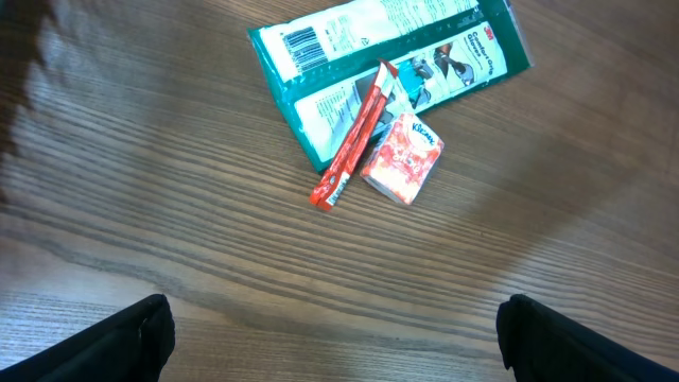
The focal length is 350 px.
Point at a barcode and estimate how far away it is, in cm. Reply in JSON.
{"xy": [305, 49], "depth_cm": 31.3}
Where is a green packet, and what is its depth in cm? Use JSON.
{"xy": [451, 41], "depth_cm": 35.9}
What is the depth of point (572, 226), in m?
0.407
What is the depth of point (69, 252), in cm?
26.9
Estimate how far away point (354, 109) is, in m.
0.324
